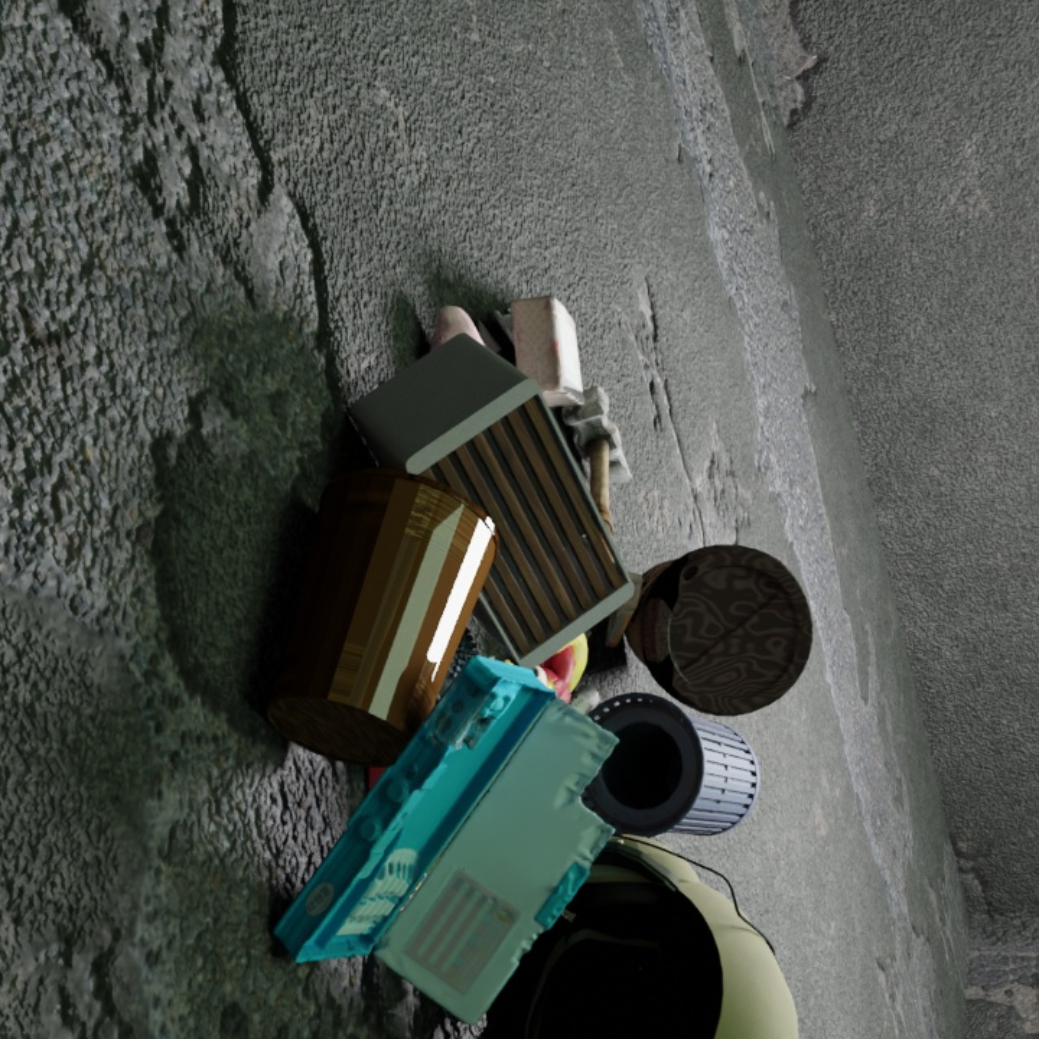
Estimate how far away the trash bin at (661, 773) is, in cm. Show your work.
Edge pixels: (586, 788), (758, 788)
Real size across the line of sight ~ 18.1 cm
Apparent size = 758 - 586 = 172 px
Focal length ~ 1320 px
Distance = focal length * real size / apparent size = 1320 * 18.1 / 172 = 138.9 cm
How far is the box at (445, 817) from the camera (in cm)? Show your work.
Edge pixels: (522, 666), (299, 963)
Real size across the line of sight ~ 24.8 cm
Apparent size = sqrt((522 - 299)**2 + (963 - 666)**2) = 371 px
Distance = focal length * real size / apparent size = 1320 * 24.8 / 371 = 88.2 cm
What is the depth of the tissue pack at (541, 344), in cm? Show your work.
Edge pixels: (529, 298), (565, 407)
Real size across the line of sight ~ 11.3 cm
Apparent size = sqrt((565 - 529)**2 + (407 - 298)**2) = 115 px
Distance = focal length * real size / apparent size = 1320 * 11.3 / 115 = 129.7 cm
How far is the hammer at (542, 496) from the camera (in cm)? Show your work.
Edge pixels: (522, 300), (538, 641)
Real size across the line of sight ~ 33.2 cm
Apparent size = sqrt((538 - 522)**2 + (641 - 300)**2) = 341 px
Distance = focal length * real size / apparent size = 1320 * 33.2 / 341 = 128.5 cm
